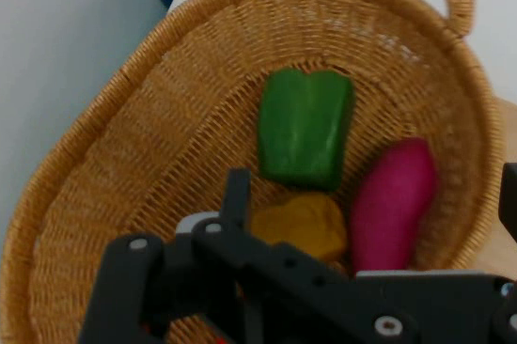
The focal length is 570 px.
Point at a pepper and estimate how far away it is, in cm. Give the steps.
Position in the image: (304, 126)
Opposite edges: (294, 188), (311, 72)
Span in pixels = √((311 − 294)² + (188 − 72)²) = 117 px
Real span ≈ 8.0 cm
Distance = focal length × real span / span in pixels = 570 × 8.0 / 117 = 39.0 cm
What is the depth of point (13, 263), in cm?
37.9
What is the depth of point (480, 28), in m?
0.47
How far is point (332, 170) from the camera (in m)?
0.38
